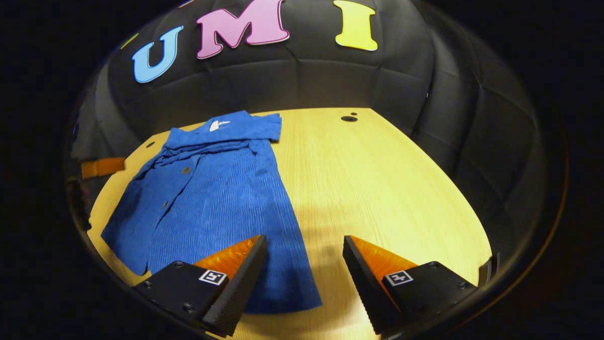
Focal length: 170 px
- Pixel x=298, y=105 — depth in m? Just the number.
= 0.595
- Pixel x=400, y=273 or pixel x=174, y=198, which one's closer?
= pixel x=400, y=273
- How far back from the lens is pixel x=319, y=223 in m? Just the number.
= 0.198
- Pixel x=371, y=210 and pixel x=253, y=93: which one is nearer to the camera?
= pixel x=371, y=210
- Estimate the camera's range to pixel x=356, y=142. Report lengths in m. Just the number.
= 0.362
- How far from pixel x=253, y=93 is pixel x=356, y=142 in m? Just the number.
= 0.439
